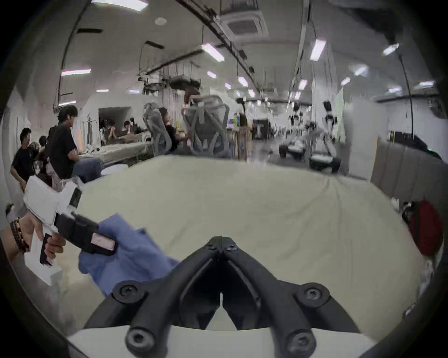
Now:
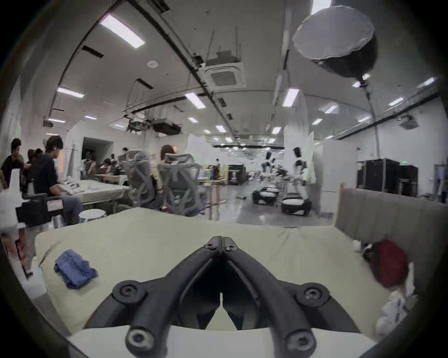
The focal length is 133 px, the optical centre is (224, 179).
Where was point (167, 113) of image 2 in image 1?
[184, 70]
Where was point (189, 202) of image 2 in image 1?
[218, 147]
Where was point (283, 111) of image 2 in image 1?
[309, 65]
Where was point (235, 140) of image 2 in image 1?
[258, 94]
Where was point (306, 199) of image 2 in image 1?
[335, 157]
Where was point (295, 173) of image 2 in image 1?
[326, 128]
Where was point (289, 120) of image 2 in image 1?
[316, 75]
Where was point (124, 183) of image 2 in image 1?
[146, 139]
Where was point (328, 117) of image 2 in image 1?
[358, 79]
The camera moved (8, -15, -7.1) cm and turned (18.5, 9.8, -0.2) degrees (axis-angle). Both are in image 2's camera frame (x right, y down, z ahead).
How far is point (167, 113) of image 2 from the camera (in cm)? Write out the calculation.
Same point in image 1: (184, 70)
Lens distortion: too large to triangulate
Estimated depth ≈ 675.3 cm
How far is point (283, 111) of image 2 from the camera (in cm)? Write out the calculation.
Same point in image 1: (309, 65)
Lens distortion: too large to triangulate
Estimated depth ≈ 587.1 cm
